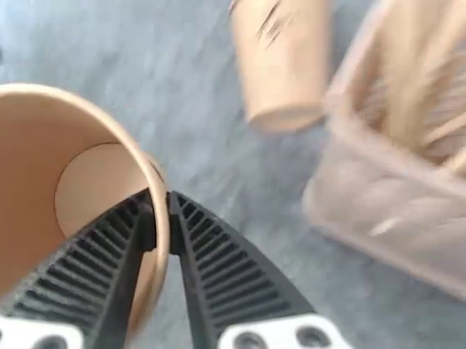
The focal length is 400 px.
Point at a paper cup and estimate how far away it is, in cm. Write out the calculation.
Pixel: (280, 14)
Opposite edges: (237, 58), (328, 45)
Span in pixels = sqrt((328 - 237)^2 + (58 - 45)^2) = 92 px
Real span: about 6.3 cm
Distance from the camera = focal length * real span / span in pixels = 400 * 6.3 / 92 = 27.4 cm
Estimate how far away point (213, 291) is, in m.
0.091
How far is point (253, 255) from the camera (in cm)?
10.1
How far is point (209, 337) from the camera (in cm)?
8.0
